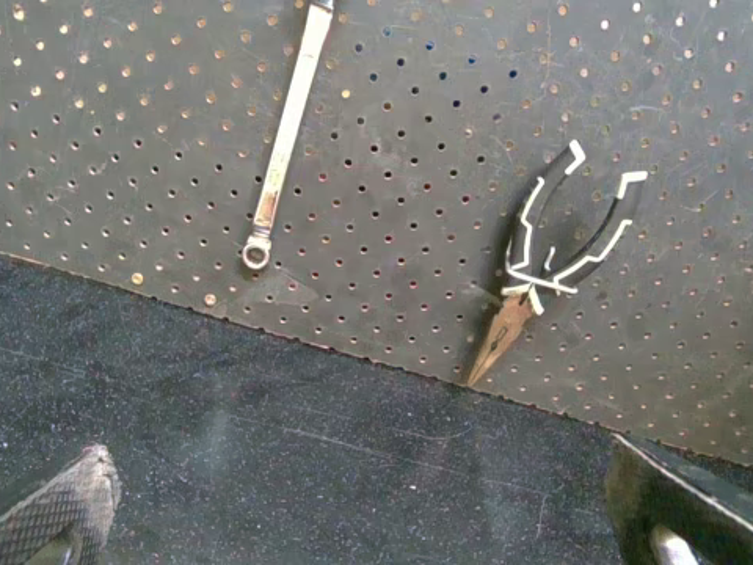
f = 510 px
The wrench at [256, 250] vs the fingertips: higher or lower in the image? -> higher
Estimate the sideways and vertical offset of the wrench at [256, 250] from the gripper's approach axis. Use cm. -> left 7.7, down 6.0
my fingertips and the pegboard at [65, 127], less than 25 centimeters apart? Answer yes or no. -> no
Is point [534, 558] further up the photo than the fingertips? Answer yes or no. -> no
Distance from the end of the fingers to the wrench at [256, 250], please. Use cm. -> 26.3
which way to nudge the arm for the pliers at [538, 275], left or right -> right
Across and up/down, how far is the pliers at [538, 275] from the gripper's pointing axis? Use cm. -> right 11.5, down 7.5
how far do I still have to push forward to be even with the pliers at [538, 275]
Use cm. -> 24.9
